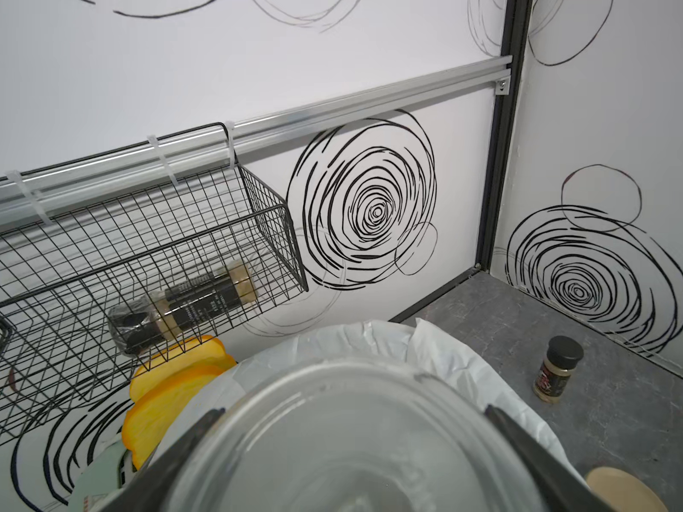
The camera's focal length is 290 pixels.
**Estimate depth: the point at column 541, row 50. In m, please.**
0.487

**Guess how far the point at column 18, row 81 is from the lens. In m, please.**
0.260

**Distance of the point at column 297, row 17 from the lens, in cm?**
34.6

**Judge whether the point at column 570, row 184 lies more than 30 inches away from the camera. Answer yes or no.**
no

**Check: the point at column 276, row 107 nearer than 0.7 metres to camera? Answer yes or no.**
yes

